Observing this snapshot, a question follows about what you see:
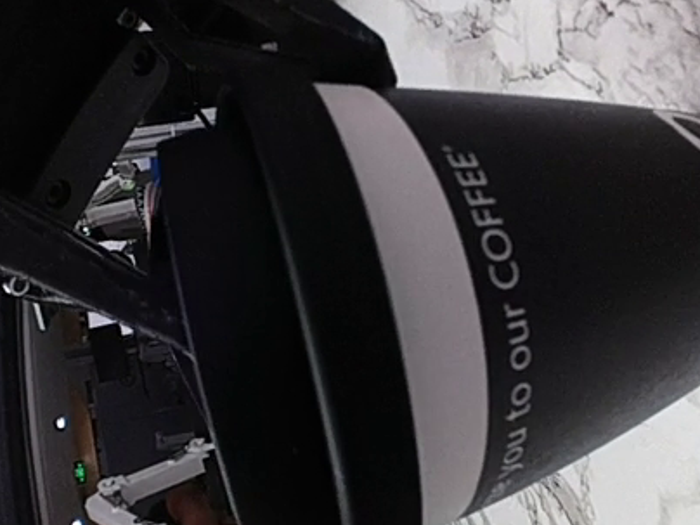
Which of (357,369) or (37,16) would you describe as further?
(37,16)

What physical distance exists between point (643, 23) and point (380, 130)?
10.7 cm

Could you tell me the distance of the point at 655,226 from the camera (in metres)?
0.09

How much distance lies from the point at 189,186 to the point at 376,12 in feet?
0.84

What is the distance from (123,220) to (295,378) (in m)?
1.36

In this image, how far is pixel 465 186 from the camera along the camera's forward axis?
7.6 centimetres

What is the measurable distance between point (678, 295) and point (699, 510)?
0.327 ft

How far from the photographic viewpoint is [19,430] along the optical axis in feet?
10.74

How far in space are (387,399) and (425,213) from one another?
2.3 centimetres

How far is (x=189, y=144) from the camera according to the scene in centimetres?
7.8

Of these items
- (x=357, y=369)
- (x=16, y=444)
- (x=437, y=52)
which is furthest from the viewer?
(x=16, y=444)

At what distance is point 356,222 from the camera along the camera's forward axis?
0.07 metres

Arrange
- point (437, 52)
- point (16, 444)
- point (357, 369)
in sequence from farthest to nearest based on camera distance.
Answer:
1. point (16, 444)
2. point (437, 52)
3. point (357, 369)

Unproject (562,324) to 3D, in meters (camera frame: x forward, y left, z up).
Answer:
(0.076, -0.028, -0.008)

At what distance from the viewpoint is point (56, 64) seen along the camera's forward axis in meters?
0.12

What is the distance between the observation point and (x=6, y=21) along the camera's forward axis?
0.10 meters

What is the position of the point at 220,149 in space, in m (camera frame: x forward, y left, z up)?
(0.076, 0.017, 0.015)

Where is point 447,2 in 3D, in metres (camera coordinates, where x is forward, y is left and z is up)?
(0.229, -0.040, 0.107)

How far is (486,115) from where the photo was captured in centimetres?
8.7

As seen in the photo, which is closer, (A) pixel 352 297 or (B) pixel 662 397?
(A) pixel 352 297

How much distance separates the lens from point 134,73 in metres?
0.14

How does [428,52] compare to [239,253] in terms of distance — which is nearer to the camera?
[239,253]

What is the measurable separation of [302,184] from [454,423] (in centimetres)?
3.4
